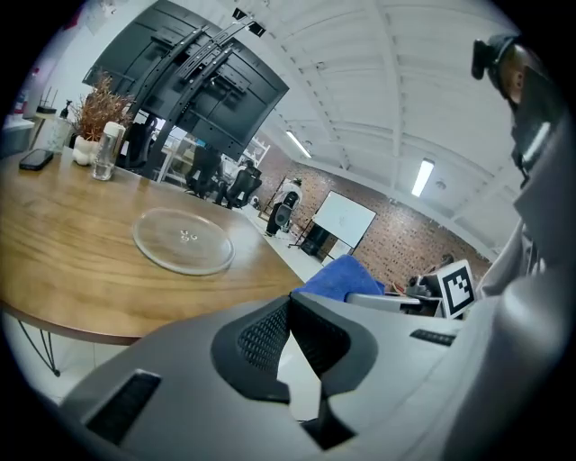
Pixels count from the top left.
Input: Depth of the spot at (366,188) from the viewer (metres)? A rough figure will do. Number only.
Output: 3.37
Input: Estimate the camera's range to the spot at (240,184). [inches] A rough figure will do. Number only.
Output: 92
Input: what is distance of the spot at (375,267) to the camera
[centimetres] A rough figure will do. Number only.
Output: 286
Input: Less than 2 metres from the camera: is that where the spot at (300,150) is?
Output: no
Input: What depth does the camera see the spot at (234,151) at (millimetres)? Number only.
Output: 764
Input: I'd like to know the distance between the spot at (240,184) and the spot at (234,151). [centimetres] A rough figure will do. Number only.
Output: 169
